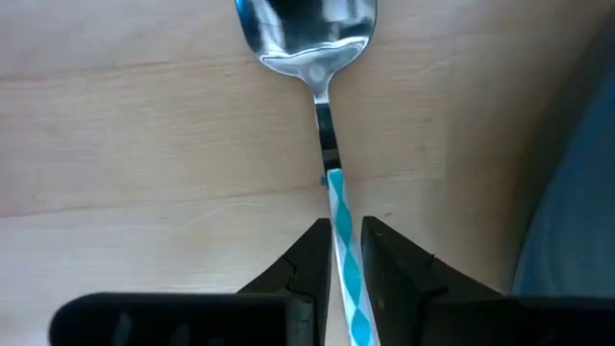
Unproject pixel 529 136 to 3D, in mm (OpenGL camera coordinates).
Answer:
(78, 14, -110)

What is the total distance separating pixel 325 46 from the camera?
92 millimetres

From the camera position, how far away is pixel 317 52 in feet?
0.304

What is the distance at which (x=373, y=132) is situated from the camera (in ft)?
0.351

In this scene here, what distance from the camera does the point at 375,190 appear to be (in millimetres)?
116

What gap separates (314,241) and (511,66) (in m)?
0.086

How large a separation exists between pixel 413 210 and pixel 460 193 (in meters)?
0.019

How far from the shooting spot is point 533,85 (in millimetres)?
103

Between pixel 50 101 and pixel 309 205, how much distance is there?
3.63 inches

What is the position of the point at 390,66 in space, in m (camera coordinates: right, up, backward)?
(0.026, 0.035, -0.099)

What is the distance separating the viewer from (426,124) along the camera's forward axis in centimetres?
10.7

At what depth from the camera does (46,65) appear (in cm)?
9.5

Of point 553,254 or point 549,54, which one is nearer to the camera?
point 549,54

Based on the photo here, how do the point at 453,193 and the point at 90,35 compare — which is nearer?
the point at 90,35

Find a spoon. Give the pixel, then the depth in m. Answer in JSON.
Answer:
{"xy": [325, 130], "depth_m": 0.104}

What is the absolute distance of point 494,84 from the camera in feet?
0.335

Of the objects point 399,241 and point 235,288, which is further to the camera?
point 235,288

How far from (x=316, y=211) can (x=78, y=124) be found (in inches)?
3.41
